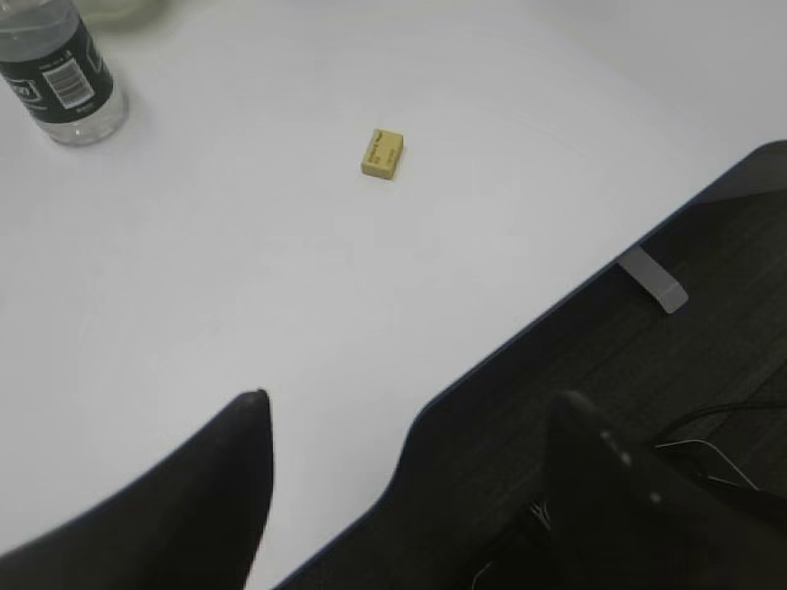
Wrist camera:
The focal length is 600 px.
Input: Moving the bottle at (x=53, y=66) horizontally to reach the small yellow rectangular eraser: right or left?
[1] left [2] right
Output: 2
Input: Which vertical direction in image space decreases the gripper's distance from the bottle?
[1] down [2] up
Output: 2
